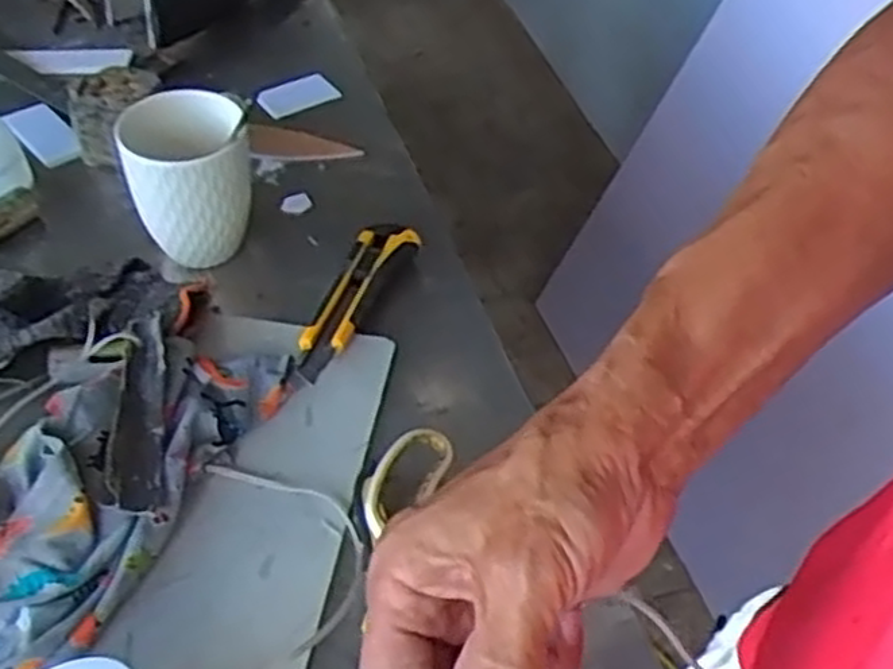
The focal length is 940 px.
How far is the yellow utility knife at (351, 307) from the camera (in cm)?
64.2
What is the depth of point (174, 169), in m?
0.611
